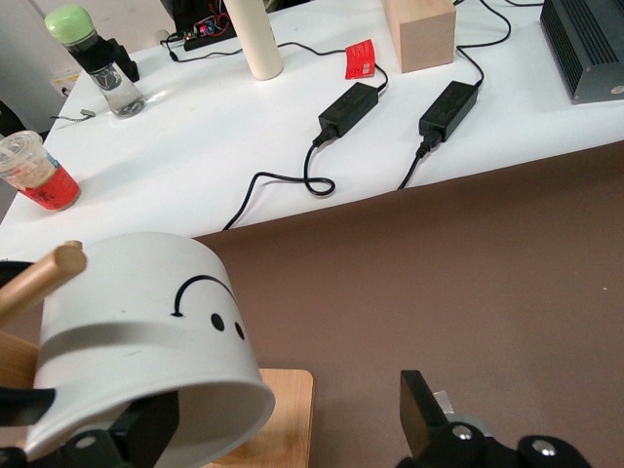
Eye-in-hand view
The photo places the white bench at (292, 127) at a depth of 26.4 inches.
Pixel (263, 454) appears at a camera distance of 14.3 inches.
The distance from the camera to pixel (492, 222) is 18.3 inches.
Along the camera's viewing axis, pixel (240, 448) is 14.3 inches out.
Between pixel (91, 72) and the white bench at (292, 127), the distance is 17.4 inches.
